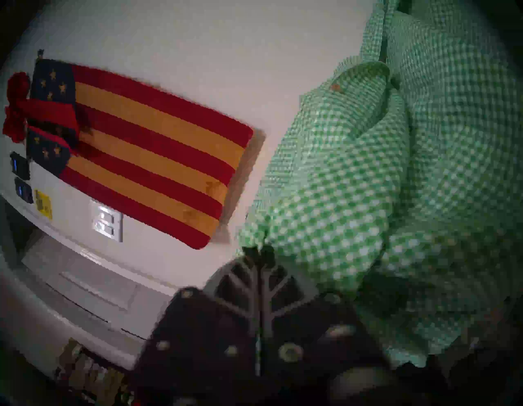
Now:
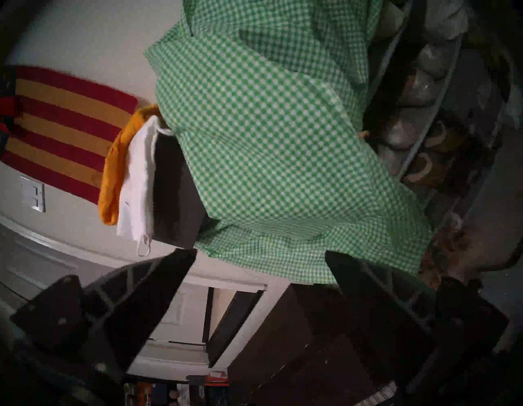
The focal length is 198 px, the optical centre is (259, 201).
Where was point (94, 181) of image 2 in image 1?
[188, 220]
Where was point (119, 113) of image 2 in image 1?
[228, 145]
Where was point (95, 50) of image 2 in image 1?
[197, 59]
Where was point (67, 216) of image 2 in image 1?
[147, 249]
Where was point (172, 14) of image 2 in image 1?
[304, 20]
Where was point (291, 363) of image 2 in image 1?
out of view
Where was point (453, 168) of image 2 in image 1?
out of view
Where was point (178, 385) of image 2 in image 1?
out of view
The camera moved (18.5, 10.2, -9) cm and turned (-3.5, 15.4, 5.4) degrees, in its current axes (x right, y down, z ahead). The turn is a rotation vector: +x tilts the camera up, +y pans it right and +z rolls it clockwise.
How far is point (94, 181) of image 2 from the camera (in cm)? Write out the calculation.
Same point in image 1: (188, 220)
Lens distortion: too large to triangulate
Estimated depth: about 53.6 cm
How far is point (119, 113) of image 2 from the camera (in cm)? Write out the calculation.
Same point in image 1: (228, 145)
Lens distortion: too large to triangulate
Estimated depth: about 47.8 cm
